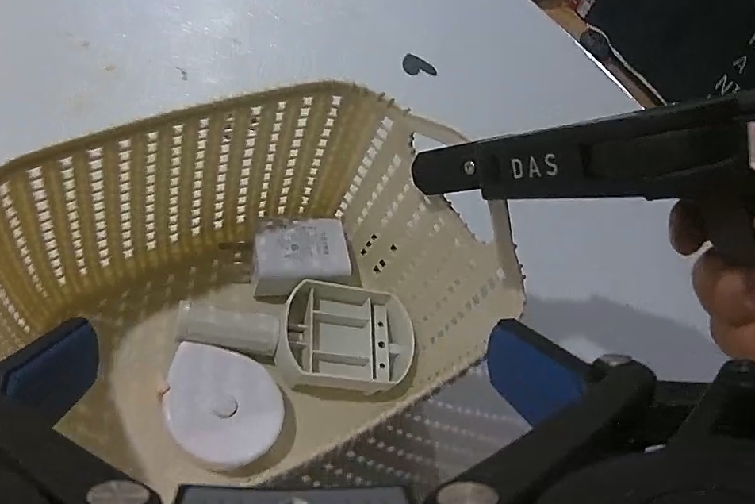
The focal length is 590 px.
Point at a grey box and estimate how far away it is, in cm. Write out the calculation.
Position in the image: (304, 256)
Endpoints: (253, 259), (350, 257)
Size in the image = √((350 − 253)² + (259 − 257)²) = 97 px
Physical size ≈ 4.8 cm
Distance from the camera = focal length × physical size / size in the image = 590 × 4.8 / 97 = 29.2 cm
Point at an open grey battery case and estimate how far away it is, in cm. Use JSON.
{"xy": [348, 334], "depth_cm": 27.7}
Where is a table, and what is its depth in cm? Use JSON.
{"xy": [152, 21], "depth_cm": 41.6}
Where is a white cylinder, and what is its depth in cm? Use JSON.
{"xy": [228, 328], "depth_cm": 25.9}
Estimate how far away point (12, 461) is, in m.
0.066
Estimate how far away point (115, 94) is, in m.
0.364
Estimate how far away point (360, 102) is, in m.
0.265
